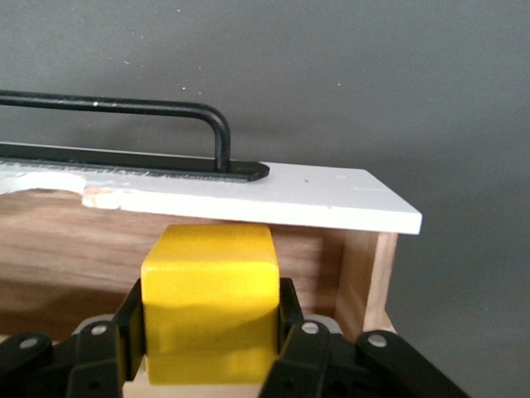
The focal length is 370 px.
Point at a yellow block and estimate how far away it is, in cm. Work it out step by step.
Location: (210, 275)
Opposite edges: (143, 304), (277, 304)
Apparent size = 277 − 143 = 134 px
Physical size ≈ 4.8 cm
Distance from the camera = focal length × physical size / apparent size = 370 × 4.8 / 134 = 13.3 cm
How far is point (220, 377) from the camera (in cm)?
13.4
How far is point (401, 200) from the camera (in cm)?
17.1
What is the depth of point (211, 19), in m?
0.306
